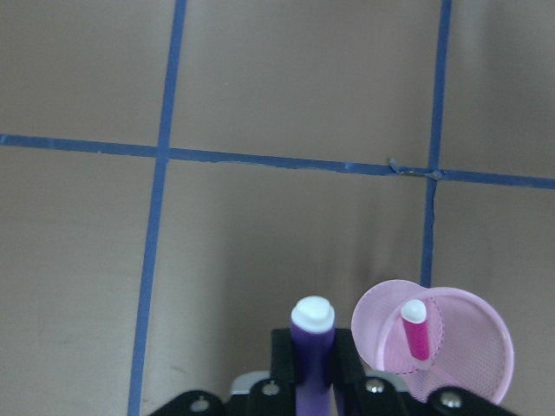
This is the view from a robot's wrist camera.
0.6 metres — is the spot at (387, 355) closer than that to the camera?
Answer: Yep.
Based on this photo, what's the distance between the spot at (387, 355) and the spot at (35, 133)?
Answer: 0.367 metres.
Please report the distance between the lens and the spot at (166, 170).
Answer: 0.362 metres.
